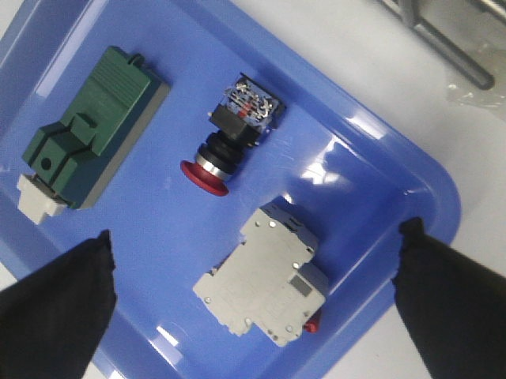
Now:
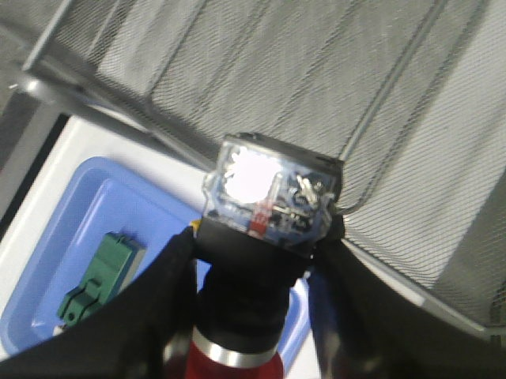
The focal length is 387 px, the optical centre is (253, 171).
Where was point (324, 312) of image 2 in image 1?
on the gripper
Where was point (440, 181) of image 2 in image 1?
out of view
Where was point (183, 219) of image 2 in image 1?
[245, 41]
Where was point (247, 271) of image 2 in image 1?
moved
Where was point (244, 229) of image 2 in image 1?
moved
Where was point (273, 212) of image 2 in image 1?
moved
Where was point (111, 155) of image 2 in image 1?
out of view
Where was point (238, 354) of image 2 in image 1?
moved
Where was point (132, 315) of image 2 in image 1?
on the gripper
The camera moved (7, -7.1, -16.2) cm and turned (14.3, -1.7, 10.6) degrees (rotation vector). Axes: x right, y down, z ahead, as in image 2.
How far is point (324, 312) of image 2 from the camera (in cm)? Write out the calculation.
Same point in image 1: it moves with the camera, so can't triangulate
Depth by eye ≈ 10.0 cm
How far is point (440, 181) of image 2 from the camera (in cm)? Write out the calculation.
Same point in image 1: out of view, so can't triangulate
Depth by eye ≈ 37.8 cm
